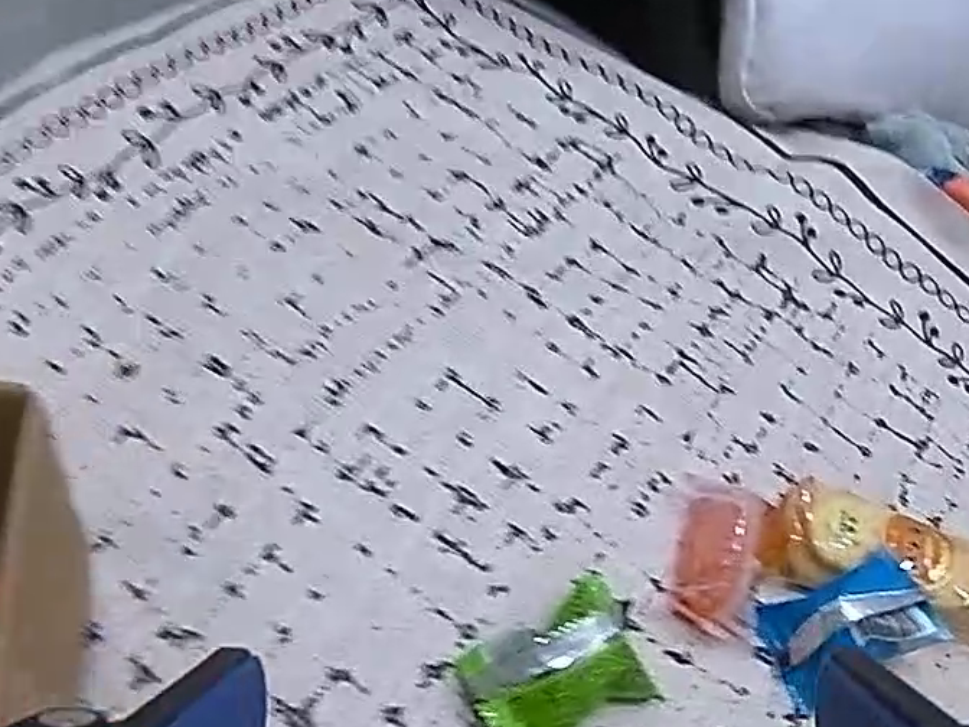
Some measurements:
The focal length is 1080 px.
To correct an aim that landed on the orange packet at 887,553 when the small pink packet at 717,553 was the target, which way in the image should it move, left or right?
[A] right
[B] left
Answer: B
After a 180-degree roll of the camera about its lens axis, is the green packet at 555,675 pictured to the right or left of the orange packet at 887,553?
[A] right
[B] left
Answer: A
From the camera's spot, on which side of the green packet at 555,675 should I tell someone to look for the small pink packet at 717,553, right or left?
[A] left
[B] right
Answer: B
